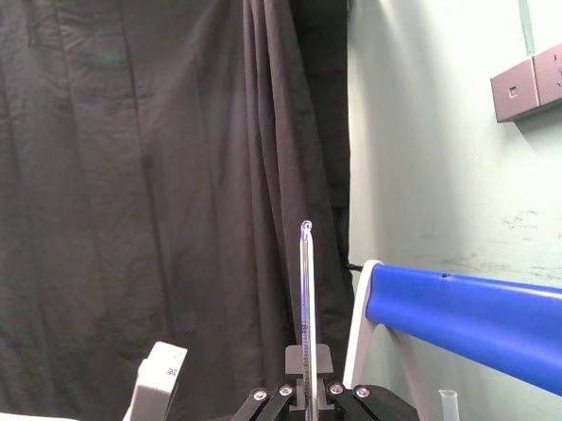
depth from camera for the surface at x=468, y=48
Approx. 78 centimeters
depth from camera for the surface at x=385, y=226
Approx. 116 centimeters
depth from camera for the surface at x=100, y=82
Approx. 114 centimeters
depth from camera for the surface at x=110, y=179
Approx. 113 centimeters
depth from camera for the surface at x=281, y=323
Approx. 96 centimeters
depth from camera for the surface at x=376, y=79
Approx. 113 centimeters
